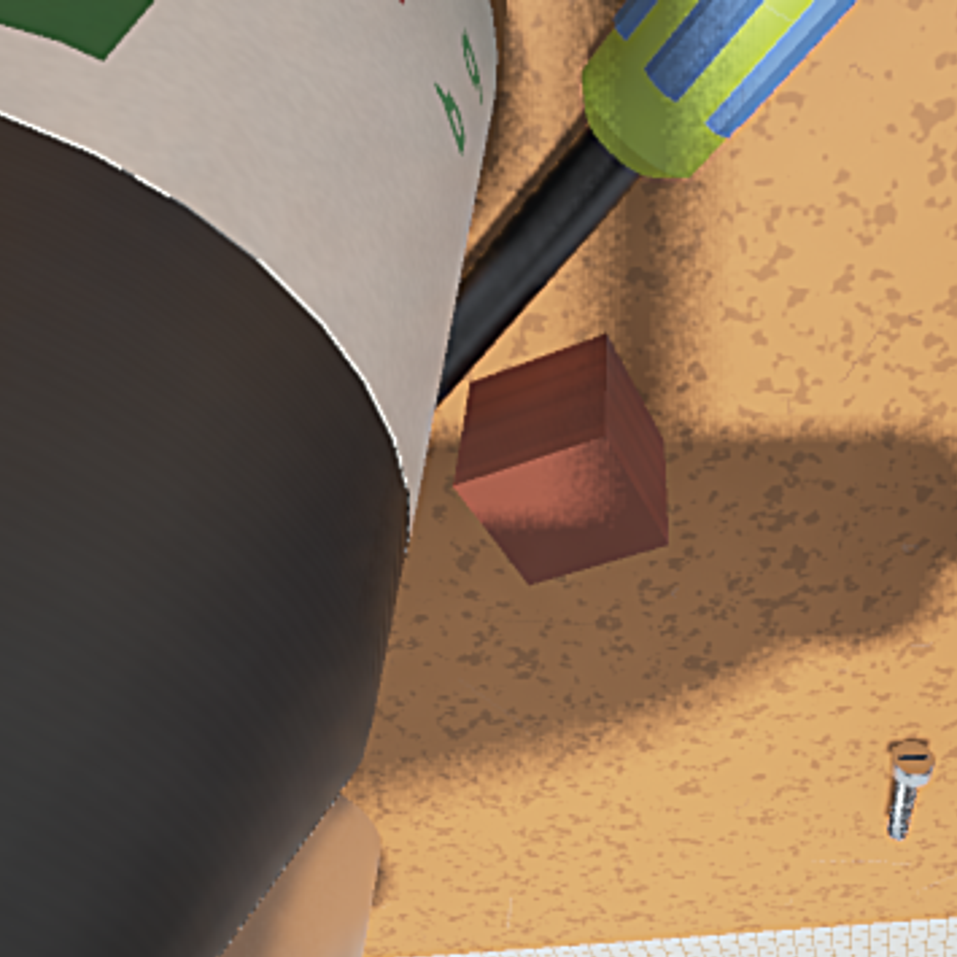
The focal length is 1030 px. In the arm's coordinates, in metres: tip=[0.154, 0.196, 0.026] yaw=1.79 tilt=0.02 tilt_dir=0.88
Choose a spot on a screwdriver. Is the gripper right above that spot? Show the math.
Screwdriver: at (634, 128)
Where the gripper would land: (633, 474)
Gap right in the image ≈ 0.000 m
Gap up in the image ≈ 0.069 m
Image right, in the arm's axes = (cos(yaw), sin(yaw)) = (cos(1.79), sin(1.79)) = (-0.217, 0.976)
Image up, in the arm's axes = (-sin(yaw), cos(yaw)) = (-0.976, -0.217)
Move = gap right × image right + gap up × image up = 0.000 × (-0.217, 0.976) + 0.069 × (-0.976, -0.217) = (-0.067, -0.015) m
Target = tip + move = (0.154, 0.196) + (-0.067, -0.015) = (0.087, 0.181) m
Length of the move = √((-0.067)² + (-0.015)²) = 0.069 m
Lined up (within 0.02 m)? 0.069 ≥ 0.02, so no
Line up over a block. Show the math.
Block: at (564, 462)
Where the gripper would land: (633, 474)
Gap right in the image ≈ -0.010 m
Gap up in the image ≈ 0.025 m
Image right, in the arm's axes = (cos(yaw), sin(yaw)) = (cos(1.79), sin(1.79)) = (-0.217, 0.976)
Image up, in the arm's axes = (-sin(yaw), cos(yaw)) = (-0.976, -0.217)
Move = gap right × image right + gap up × image up = -0.010 × (-0.217, 0.976) + 0.025 × (-0.976, -0.217) = (-0.022, -0.015) m
Target = tip + move = (0.154, 0.196) + (-0.022, -0.015) = (0.132, 0.181) m
Length of the move = √((-0.022)² + (-0.015)²) = 0.027 m
Lined up before moving (within 0.02 m)? 0.027 ≥ 0.02, so no
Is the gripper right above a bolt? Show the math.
Bolt: at (909, 772)
Where the gripper would land: (633, 474)
Gap right in the image ≈ 0.060 m
Gap up in the image ≈ -0.082 m
Image right, in the arm's axes = (cos(yaw), sin(yaw)) = (cos(1.79), sin(1.79)) = (-0.217, 0.976)
Image up, in the arm's axes = (-sin(yaw), cos(yaw)) = (-0.976, -0.217)
Move = gap right × image right + gap up × image up = 0.060 × (-0.217, 0.976) + (-0.082) × (-0.976, -0.217) = (0.067, 0.076) m
Target = tip + move = (0.154, 0.196) + (0.067, 0.076) = (0.221, 0.272) m
Length of the move = √(0.067² + 0.076²) = 0.101 m
Lined up (within 0.02 m)? 0.101 ≥ 0.02, so no
